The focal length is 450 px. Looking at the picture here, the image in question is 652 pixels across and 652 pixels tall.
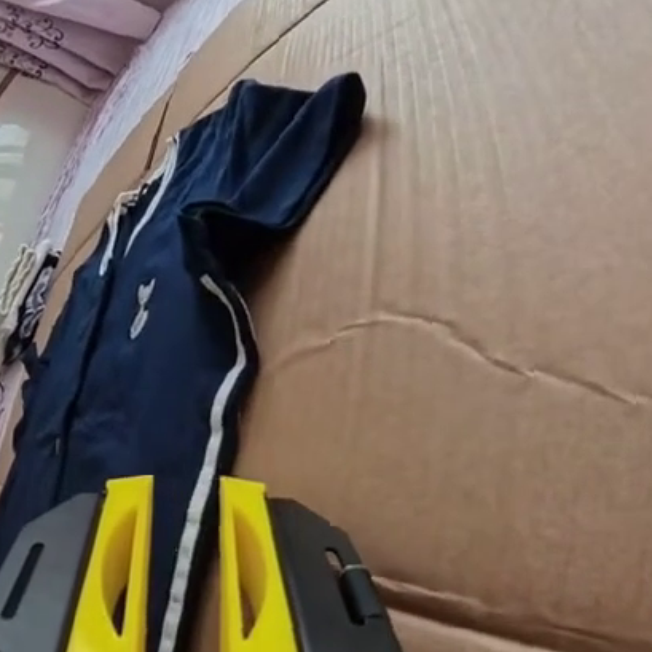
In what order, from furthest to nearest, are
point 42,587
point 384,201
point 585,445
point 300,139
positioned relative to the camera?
point 300,139 → point 384,201 → point 585,445 → point 42,587

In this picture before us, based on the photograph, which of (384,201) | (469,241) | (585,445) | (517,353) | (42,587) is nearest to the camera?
(42,587)

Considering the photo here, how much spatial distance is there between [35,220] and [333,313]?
1.981 meters

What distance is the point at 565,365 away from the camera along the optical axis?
14.0 cm

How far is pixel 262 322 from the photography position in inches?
10.64

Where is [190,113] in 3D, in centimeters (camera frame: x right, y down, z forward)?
(-17.6, -32.7, 64.5)

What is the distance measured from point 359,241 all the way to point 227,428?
12.0 cm

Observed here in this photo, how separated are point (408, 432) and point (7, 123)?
7.884 feet

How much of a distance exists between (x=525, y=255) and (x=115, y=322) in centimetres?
42.2

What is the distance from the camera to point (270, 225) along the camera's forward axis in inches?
11.25

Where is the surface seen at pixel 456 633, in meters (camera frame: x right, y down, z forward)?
(0.047, 0.088, 0.116)

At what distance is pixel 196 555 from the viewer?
0.201m

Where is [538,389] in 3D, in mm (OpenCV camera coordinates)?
(69, 16, 143)

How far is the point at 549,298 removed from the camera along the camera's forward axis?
0.155 meters

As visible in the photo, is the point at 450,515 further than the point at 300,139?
No

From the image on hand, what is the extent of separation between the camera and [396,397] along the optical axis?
180 millimetres

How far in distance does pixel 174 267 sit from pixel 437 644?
36.9 centimetres

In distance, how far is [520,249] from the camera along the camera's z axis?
0.562 feet

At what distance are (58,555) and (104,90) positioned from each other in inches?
100.28

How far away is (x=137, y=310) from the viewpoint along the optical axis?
430mm

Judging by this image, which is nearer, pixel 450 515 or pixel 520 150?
pixel 450 515

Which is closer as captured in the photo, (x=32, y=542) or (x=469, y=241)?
(x=32, y=542)

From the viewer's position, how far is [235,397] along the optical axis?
23.9 cm
